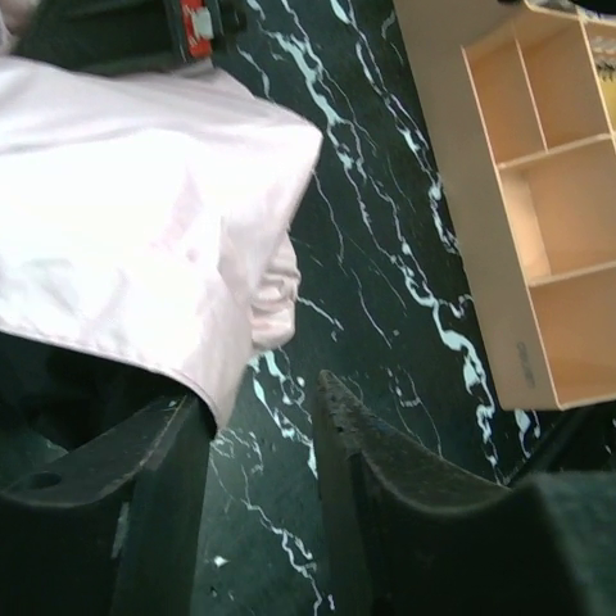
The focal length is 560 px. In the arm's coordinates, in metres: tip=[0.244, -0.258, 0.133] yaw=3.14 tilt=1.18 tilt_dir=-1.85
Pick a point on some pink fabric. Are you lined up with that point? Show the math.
Pink fabric: at (59, 204)
Spot straight below the gripper: (115, 402)
Gap right in the picture ≈ -0.055 m
Gap up in the picture ≈ 0.037 m
Picture right, in the arm's axes = (cos(yaw), sin(yaw)) = (cos(3.14), sin(3.14)) = (-1.000, 0.002)
Picture up, in the arm's axes = (-sin(yaw), cos(yaw)) = (-0.002, -1.000)
Move = gap right * picture right + gap up * picture up = -0.055 * (-1.000, 0.002) + 0.037 * (-0.002, -1.000) = (0.055, -0.037) m
New position = tip + move = (0.244, -0.258) + (0.055, -0.037) = (0.299, -0.295) m
Length of the move = sqrt(0.055^2 + (-0.037)^2) = 0.066 m
Lined up (within 0.02 m)? 0.066 >= 0.02, so no
